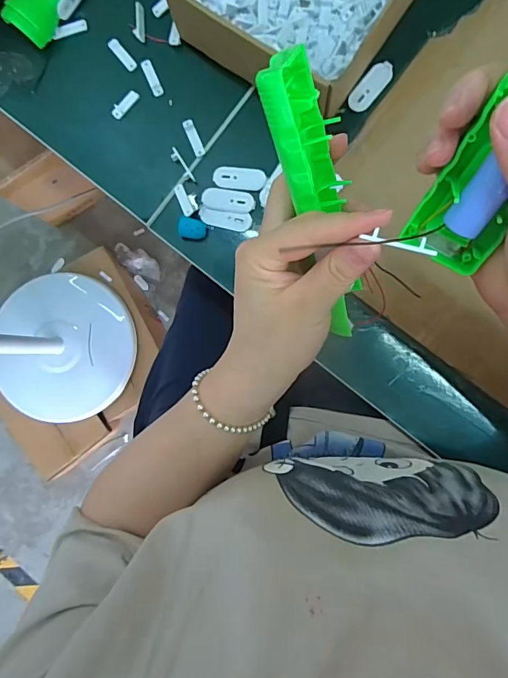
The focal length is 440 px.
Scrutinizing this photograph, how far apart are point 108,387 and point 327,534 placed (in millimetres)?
906

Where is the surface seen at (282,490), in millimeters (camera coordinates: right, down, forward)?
(17, 94, 275)

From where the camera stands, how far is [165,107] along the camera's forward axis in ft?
1.35

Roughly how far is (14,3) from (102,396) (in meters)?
0.82

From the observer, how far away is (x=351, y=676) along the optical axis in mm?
190

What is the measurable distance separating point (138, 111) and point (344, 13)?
207 mm

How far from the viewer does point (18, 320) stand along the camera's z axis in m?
1.07

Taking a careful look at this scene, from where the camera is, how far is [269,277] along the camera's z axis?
24.0 cm

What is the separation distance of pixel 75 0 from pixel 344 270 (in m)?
0.41

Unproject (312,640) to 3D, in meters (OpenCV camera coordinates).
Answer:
(0.027, 0.138, 0.206)

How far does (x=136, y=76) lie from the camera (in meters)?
0.41

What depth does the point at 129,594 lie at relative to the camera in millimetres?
238

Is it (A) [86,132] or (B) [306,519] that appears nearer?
(B) [306,519]

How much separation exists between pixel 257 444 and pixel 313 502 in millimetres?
139

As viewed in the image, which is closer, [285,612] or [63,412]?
[285,612]

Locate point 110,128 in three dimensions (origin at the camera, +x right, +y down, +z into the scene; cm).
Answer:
(-14.1, -20.7, 41.8)

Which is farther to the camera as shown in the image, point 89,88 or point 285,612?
point 89,88

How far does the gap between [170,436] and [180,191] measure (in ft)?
0.76

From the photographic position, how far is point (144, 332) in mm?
1090

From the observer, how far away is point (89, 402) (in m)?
1.06

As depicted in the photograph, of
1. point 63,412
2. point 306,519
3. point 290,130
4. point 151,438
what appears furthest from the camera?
point 63,412

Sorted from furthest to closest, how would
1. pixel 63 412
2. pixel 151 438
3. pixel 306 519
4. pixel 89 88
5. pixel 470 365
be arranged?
pixel 63 412 > pixel 89 88 > pixel 470 365 > pixel 151 438 > pixel 306 519

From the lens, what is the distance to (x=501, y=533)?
0.791ft
